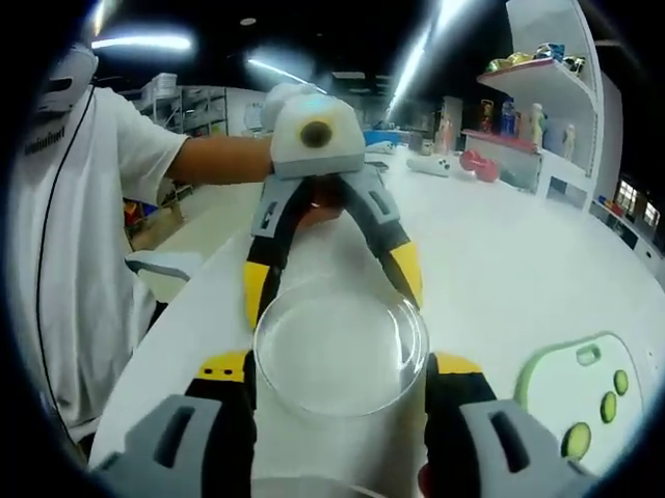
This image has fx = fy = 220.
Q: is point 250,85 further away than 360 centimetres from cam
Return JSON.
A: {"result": true}
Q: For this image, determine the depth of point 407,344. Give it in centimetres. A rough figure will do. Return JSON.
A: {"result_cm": 12}
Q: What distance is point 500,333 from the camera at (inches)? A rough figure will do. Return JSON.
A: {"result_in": 5}
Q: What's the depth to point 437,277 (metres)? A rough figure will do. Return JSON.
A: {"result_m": 0.18}
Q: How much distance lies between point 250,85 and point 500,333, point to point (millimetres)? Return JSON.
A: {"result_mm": 7076}
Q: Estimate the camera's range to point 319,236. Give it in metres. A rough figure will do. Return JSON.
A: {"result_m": 0.25}
